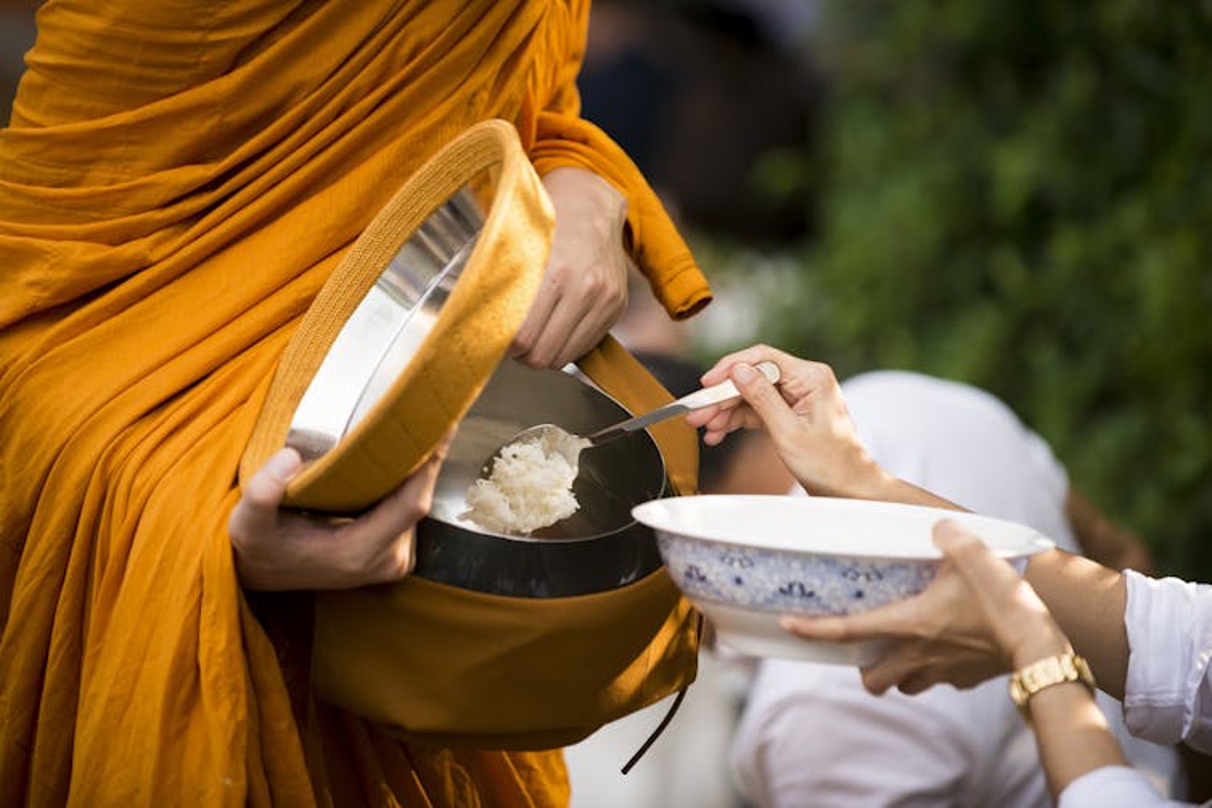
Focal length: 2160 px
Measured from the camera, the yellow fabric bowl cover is 117 cm away.
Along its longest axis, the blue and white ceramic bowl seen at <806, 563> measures 23 cm.
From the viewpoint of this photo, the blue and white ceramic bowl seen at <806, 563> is 125 cm away.
